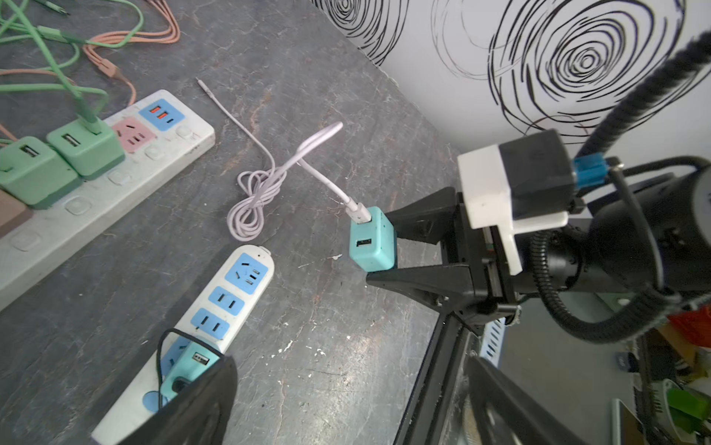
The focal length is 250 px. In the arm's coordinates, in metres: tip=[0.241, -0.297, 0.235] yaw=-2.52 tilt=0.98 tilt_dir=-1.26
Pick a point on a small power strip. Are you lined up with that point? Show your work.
Small power strip: at (218, 312)
Spot straight below the gripper: (270, 356)
Error right in the image ≈ -0.061 m
Error up in the image ≈ 0.039 m
Image right, in the arm's axes = (cos(yaw), sin(yaw)) = (cos(-2.52), sin(-2.52)) = (-0.813, -0.582)
Image up, in the arm's axes = (-sin(yaw), cos(yaw)) = (0.582, -0.813)
Move = error right × image right + error up × image up = -0.061 × (-0.813, -0.582) + 0.039 × (0.582, -0.813) = (0.072, 0.004) m
New position = tip + move = (0.241, -0.297) + (0.072, 0.004) = (0.313, -0.293) m
Length of the move = √(0.072² + 0.004²) = 0.072 m
Lined up (within 0.02 m)? 0.072 ≥ 0.02, so no
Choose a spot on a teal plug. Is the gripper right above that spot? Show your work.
Teal plug: at (373, 240)
Spot straight below the gripper: (270, 356)
Error right in the image ≈ 0.041 m
Error up in the image ≈ 0.074 m
Image right, in the arm's axes = (cos(yaw), sin(yaw)) = (cos(-2.52), sin(-2.52)) = (-0.813, -0.582)
Image up, in the arm's axes = (-sin(yaw), cos(yaw)) = (0.582, -0.813)
Move = error right × image right + error up × image up = 0.041 × (-0.813, -0.582) + 0.074 × (0.582, -0.813) = (0.010, -0.084) m
New position = tip + move = (0.241, -0.297) + (0.010, -0.084) = (0.251, -0.381) m
Length of the move = √(0.010² + (-0.084)²) = 0.085 m
Lined up (within 0.02 m)? 0.085 ≥ 0.02, so no
